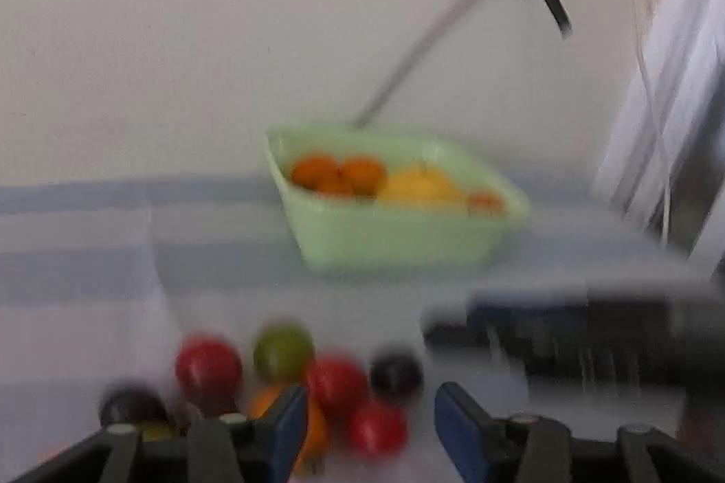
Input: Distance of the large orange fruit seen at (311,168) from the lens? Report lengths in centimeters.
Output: Somewhere near 39.4 centimeters.
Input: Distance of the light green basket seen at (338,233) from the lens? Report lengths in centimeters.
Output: Somewhere near 30.3 centimeters.
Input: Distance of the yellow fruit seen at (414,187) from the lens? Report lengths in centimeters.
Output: Somewhere near 32.9 centimeters.
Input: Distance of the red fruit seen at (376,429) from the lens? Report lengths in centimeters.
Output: Somewhere near 19.3 centimeters.
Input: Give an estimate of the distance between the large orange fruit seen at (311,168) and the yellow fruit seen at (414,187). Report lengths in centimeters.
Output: About 10.4 centimeters, straight-line.
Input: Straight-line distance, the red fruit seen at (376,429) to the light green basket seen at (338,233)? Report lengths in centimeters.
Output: Estimated: 14.1 centimeters.
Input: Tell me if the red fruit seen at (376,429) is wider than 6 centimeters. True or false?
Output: False
